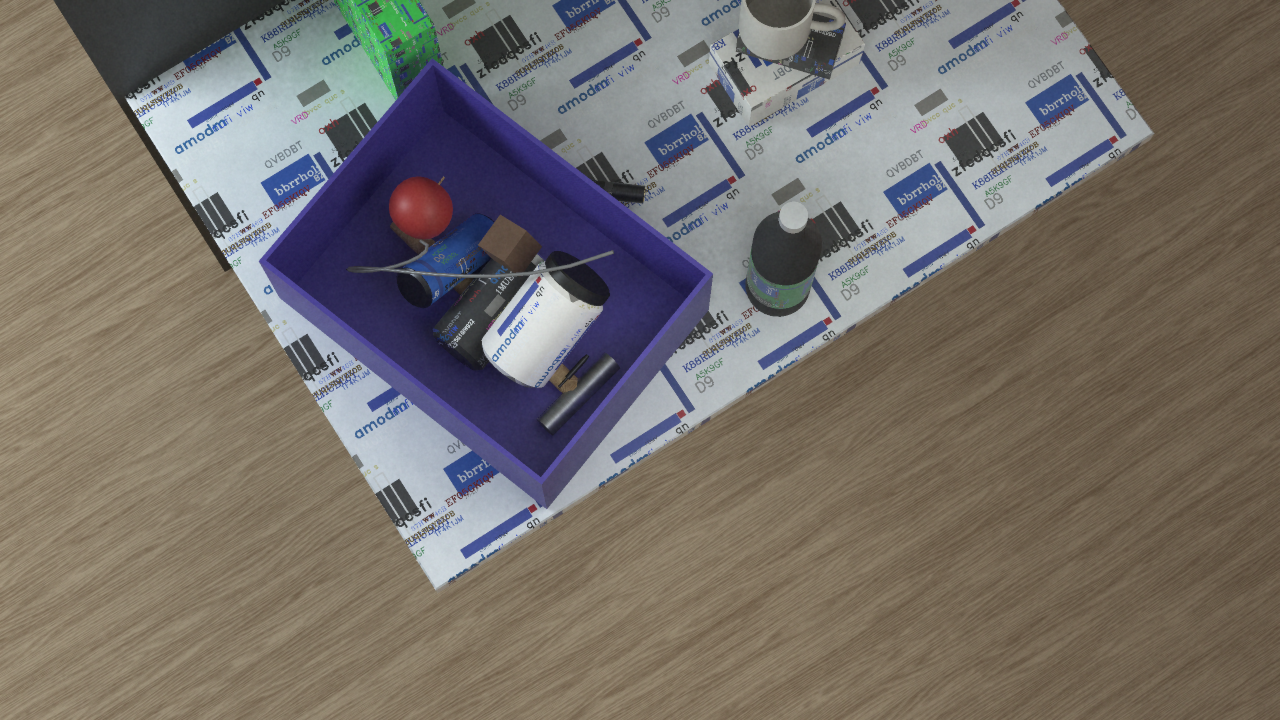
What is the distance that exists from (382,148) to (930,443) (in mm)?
1183

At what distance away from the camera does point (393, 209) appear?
2.848 m

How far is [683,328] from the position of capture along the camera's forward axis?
2.878 metres

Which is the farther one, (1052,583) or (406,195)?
(1052,583)

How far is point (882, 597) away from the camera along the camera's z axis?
12.153 ft

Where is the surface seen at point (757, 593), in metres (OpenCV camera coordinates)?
(0.171, 0.341, 3.705)

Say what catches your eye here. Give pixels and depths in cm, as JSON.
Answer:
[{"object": "bottle", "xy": [783, 261], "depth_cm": 275.1}]

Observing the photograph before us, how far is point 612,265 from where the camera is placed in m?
2.964

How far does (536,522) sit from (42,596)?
3.639 feet

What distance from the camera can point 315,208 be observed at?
2.822 meters

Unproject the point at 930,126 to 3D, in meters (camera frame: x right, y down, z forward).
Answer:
(0.344, -0.276, 3.005)

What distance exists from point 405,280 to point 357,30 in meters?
0.316

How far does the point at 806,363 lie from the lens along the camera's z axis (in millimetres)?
3779

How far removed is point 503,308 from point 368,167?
22.3 cm

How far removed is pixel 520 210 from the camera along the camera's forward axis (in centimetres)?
297.8

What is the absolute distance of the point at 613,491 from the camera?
12.260ft

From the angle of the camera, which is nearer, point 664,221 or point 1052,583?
point 664,221
